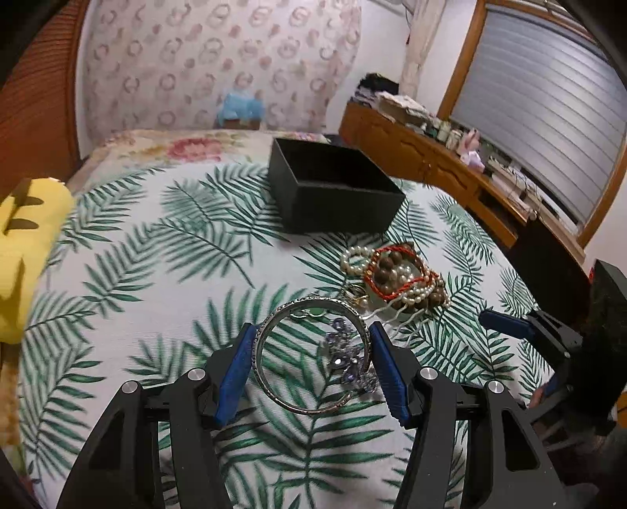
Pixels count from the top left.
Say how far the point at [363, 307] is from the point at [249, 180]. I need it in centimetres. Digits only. 21.5
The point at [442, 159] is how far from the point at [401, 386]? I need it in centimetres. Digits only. 157.9
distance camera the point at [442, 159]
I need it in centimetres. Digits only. 124.8
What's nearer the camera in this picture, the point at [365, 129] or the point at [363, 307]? point at [363, 307]
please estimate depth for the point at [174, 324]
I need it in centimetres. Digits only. 14.8
